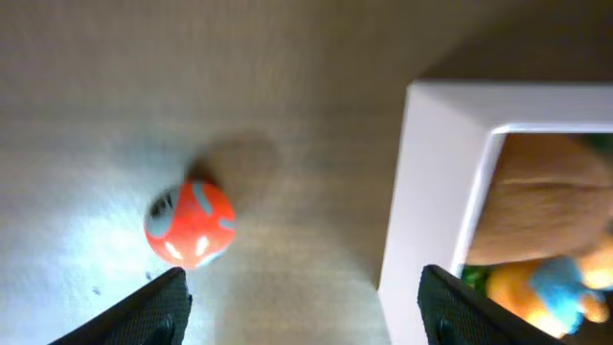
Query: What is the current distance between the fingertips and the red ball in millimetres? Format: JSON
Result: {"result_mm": 124}
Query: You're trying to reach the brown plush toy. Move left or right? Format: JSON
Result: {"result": "right"}
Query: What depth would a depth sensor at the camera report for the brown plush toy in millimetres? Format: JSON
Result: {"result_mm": 148}
